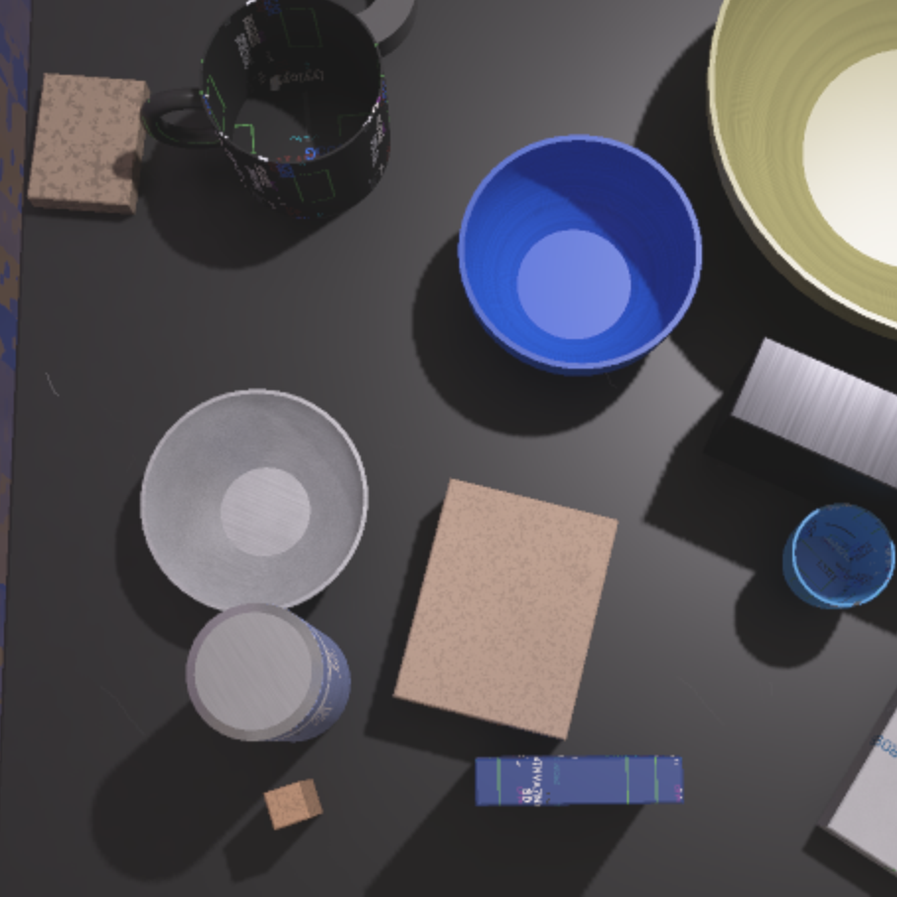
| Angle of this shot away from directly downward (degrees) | 10 |
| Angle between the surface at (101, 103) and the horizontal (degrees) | 0 |
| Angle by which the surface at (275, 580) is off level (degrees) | 47 |
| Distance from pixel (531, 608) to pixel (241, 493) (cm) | 15 |
